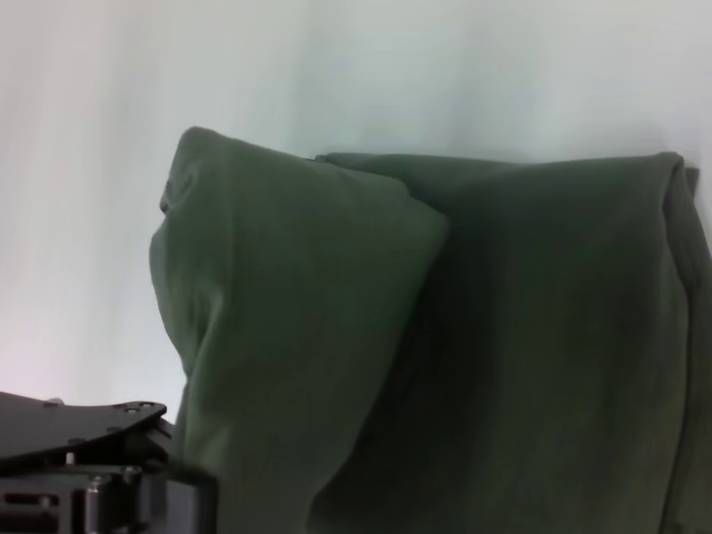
| estimated depth of the point at (274, 147) | 450 millimeters |
| less depth (the point at (628, 170) vs the point at (312, 19)) | the point at (628, 170) |
| the point at (305, 66) depth estimate | 438 millimeters |
